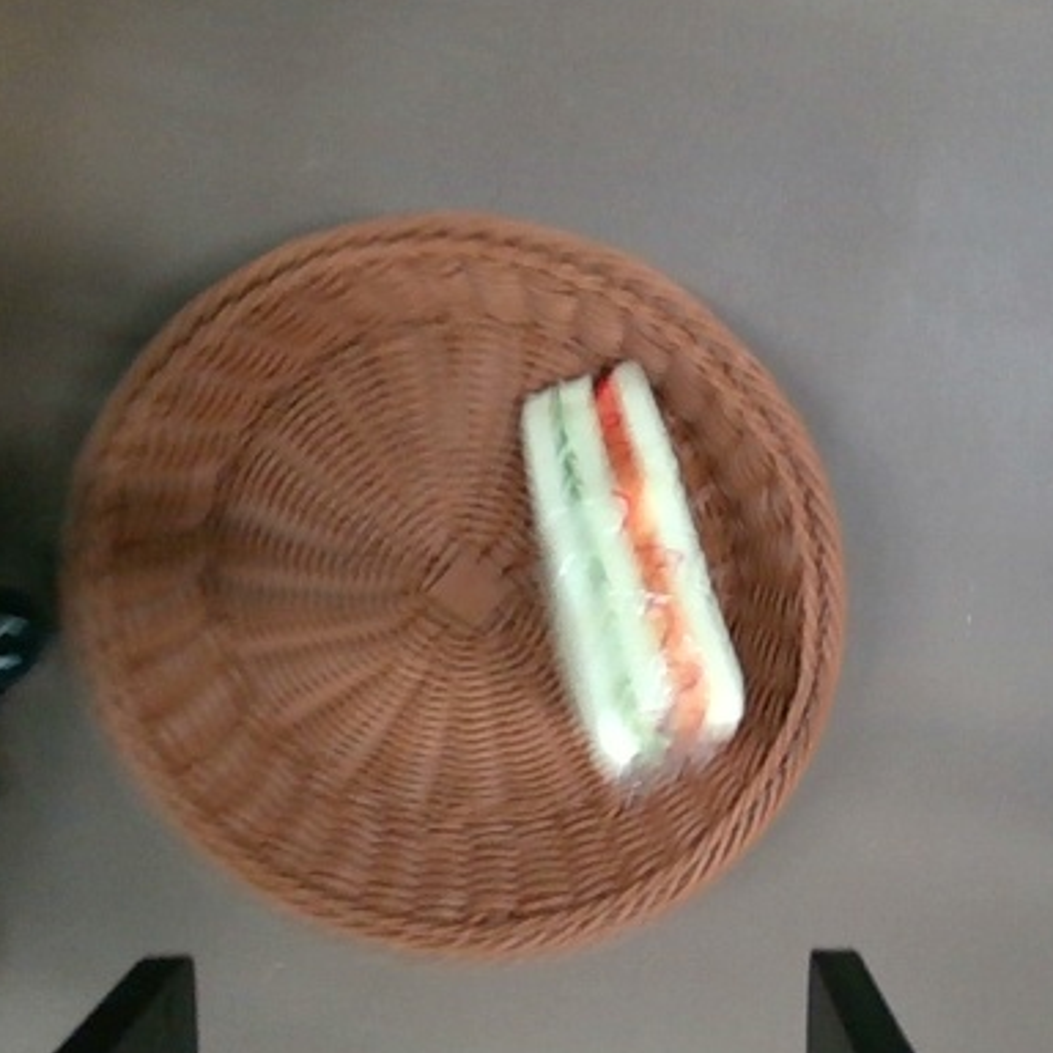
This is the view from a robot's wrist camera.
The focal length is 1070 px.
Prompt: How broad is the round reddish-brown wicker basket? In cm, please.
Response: The estimated width of the round reddish-brown wicker basket is 28.8 cm.

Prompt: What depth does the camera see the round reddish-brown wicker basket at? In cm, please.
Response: The distance between the lens and the round reddish-brown wicker basket is 43.1 cm.

